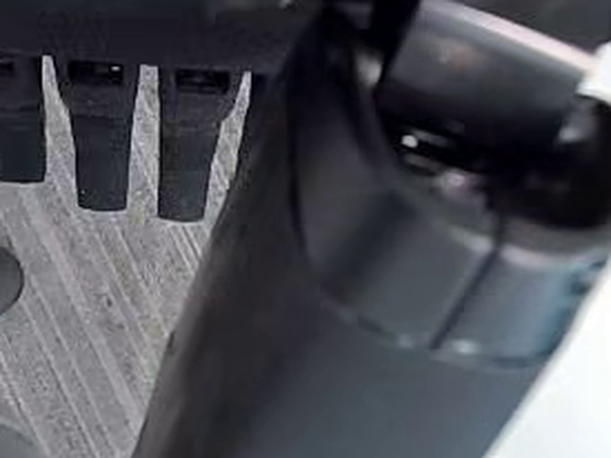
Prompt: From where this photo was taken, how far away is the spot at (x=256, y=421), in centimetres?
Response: 6.4 centimetres

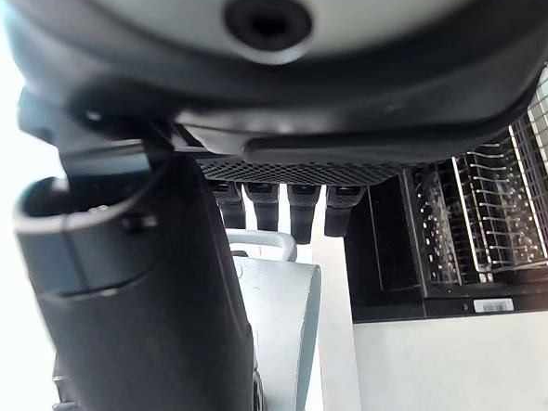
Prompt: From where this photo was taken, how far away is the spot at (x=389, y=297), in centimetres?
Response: 33.7 centimetres

